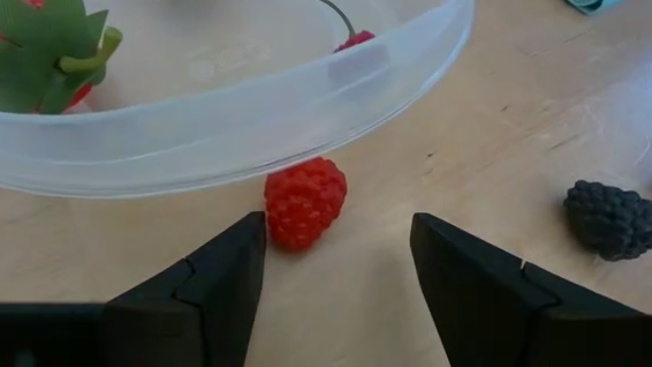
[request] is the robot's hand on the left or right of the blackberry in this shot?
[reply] Left.
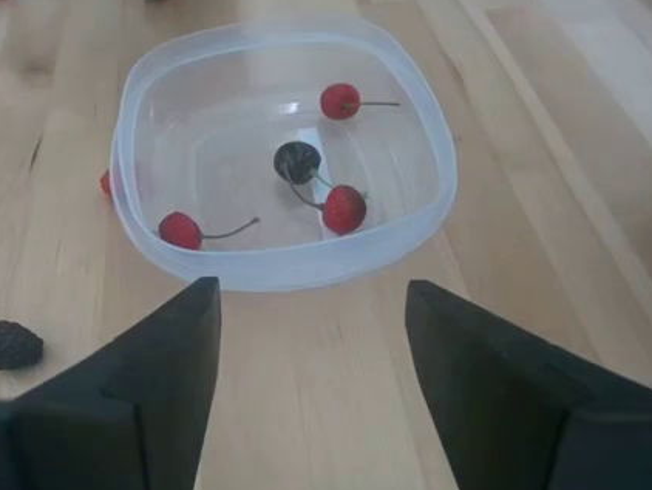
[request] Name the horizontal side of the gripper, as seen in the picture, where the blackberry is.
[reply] Left.
